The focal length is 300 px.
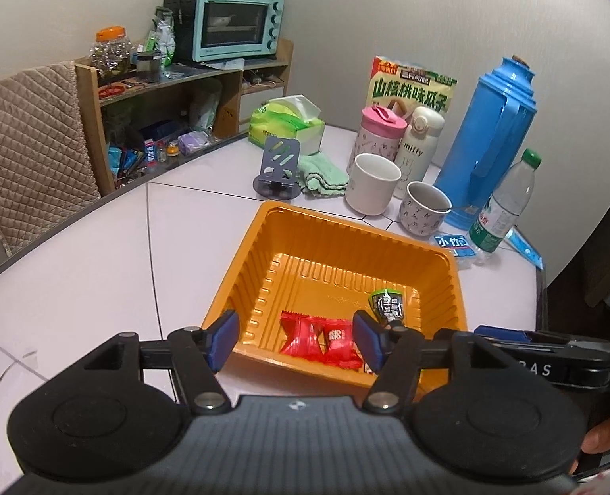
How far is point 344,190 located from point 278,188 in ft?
0.400

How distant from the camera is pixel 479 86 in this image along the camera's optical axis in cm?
41.1

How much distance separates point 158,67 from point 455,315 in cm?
105.4

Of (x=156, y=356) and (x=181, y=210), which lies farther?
(x=181, y=210)

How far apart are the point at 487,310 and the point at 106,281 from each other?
57.2 cm

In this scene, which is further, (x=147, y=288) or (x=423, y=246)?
(x=423, y=246)

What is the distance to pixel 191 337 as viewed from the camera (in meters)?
0.095

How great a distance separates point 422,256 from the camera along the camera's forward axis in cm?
38.8

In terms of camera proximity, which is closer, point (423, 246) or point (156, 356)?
point (156, 356)

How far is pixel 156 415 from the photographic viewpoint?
0.050 meters

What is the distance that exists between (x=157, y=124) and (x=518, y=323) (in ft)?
4.532

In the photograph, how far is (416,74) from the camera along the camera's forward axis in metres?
0.526

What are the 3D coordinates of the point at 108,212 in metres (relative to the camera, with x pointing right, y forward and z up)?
(-0.325, 0.411, 0.058)

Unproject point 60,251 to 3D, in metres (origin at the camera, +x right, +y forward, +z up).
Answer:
(-0.370, 0.336, -0.007)

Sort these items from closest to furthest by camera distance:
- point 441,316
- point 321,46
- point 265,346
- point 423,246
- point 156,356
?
1. point 156,356
2. point 265,346
3. point 441,316
4. point 423,246
5. point 321,46

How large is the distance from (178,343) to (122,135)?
50.40 inches

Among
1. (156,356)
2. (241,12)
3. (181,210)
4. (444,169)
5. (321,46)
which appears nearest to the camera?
(156,356)

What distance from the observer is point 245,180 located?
0.530m

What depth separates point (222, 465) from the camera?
0.134 ft

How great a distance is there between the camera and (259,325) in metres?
0.331

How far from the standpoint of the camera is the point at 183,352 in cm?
8.2

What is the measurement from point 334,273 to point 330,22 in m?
1.134

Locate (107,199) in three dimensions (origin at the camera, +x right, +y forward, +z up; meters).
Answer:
(-0.349, 0.436, 0.084)
